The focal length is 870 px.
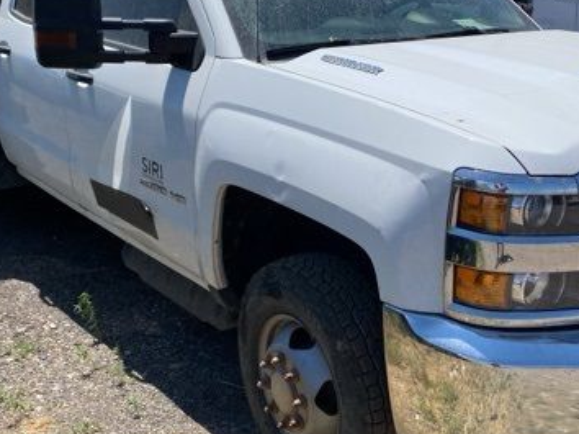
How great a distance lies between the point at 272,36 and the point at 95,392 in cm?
174

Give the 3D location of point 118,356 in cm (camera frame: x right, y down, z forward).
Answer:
(-79, 64, 413)

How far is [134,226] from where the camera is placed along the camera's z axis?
12.4ft

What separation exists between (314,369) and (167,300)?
203cm

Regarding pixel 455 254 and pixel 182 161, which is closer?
pixel 455 254

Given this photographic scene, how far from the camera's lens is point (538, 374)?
2206 millimetres

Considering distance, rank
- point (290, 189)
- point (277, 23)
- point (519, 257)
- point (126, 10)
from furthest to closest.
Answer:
point (126, 10) → point (277, 23) → point (290, 189) → point (519, 257)

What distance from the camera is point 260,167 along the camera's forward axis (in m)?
2.81

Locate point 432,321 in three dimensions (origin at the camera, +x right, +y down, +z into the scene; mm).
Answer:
(385, 282, 2321)

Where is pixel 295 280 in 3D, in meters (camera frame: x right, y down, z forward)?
(0.02, 0.20, 2.77)

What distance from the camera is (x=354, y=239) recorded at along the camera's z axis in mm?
2487

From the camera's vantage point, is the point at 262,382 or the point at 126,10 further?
the point at 126,10

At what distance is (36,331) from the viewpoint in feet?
14.4

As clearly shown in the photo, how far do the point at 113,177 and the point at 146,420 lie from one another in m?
1.03

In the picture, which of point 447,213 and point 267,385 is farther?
point 267,385

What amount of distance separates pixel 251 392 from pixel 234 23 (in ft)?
4.39

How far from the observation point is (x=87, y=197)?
417cm

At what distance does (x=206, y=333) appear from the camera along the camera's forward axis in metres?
4.36

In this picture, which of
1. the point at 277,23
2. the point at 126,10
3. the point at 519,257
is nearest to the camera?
the point at 519,257

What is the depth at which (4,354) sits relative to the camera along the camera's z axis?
4160mm

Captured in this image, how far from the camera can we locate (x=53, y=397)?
3789 mm

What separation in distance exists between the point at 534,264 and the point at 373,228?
45 cm

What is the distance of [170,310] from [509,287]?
267cm
